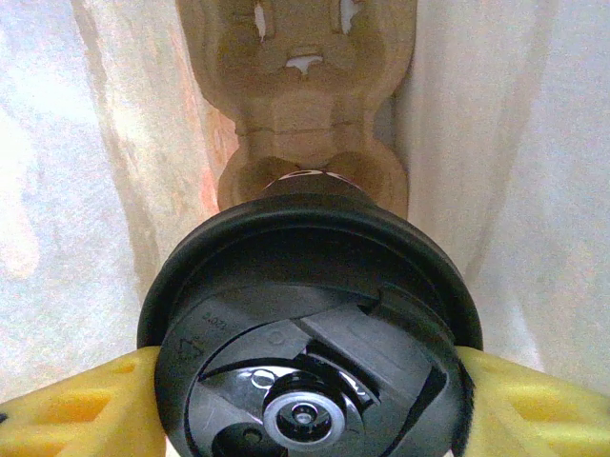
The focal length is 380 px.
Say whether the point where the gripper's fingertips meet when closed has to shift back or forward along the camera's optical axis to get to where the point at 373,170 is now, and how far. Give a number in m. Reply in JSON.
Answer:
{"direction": "forward", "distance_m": 0.080}

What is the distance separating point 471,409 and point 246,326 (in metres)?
0.05

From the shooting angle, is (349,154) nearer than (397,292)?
No

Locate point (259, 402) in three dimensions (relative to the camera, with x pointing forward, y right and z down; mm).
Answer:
(76, -8, 35)

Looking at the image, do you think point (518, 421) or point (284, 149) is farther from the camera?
point (284, 149)

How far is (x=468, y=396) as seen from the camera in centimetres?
7.8

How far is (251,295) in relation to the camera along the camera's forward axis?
0.07 meters

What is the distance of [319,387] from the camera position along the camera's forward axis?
71mm

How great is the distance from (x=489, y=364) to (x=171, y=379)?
0.222ft

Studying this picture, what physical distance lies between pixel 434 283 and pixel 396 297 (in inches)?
0.76

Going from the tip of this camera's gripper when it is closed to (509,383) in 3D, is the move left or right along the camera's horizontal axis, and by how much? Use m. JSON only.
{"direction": "right", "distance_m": 0.039}

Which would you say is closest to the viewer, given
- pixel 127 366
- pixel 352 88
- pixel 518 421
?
pixel 518 421

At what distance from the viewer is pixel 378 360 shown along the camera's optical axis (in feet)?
0.24

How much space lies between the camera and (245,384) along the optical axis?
0.245 ft

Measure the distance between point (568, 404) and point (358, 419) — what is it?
1.51 inches

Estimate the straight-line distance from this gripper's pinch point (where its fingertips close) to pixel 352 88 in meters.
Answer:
0.12

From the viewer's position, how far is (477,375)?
0.07 metres

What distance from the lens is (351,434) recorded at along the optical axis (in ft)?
0.25

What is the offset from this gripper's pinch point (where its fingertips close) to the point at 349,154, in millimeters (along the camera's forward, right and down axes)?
(75, 20, -69)

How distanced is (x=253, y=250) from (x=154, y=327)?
34mm

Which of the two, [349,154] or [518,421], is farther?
[349,154]

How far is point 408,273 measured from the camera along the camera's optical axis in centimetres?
8.1

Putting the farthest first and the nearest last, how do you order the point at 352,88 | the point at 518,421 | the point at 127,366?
the point at 352,88
the point at 127,366
the point at 518,421

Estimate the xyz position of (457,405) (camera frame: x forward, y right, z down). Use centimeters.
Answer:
(7.5, 3.2, 3.5)

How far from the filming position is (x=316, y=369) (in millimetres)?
73

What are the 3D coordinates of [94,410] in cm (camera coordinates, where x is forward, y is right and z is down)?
(6.4, -3.5, 3.1)

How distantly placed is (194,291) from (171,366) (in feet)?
0.05
